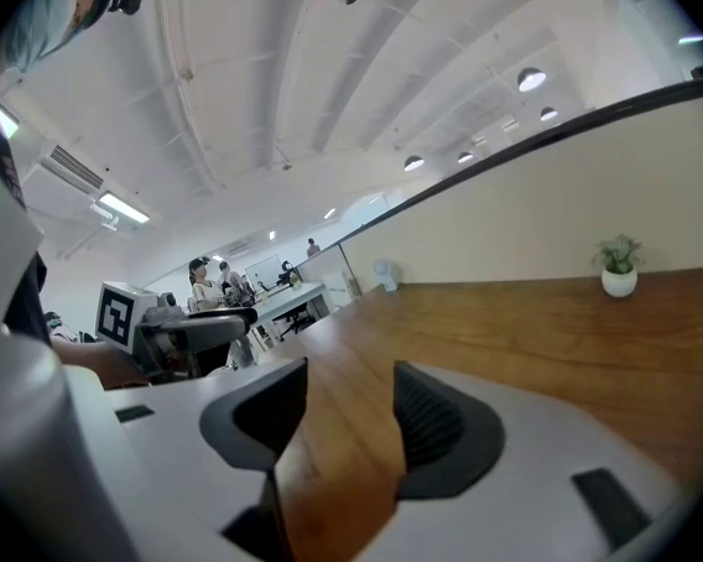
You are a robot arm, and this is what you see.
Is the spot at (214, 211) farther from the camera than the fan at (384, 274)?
yes
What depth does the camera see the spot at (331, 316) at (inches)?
The range from the camera to the spot at (331, 316) is 29.0 inches.
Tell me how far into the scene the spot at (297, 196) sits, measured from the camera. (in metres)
Measured from the camera, the spot at (297, 196) is 4.189 metres away.
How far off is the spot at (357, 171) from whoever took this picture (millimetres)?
The spot at (357, 171) has a depth from the camera of 4504 millimetres.
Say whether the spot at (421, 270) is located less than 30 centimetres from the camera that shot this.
no
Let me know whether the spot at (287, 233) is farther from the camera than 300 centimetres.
yes
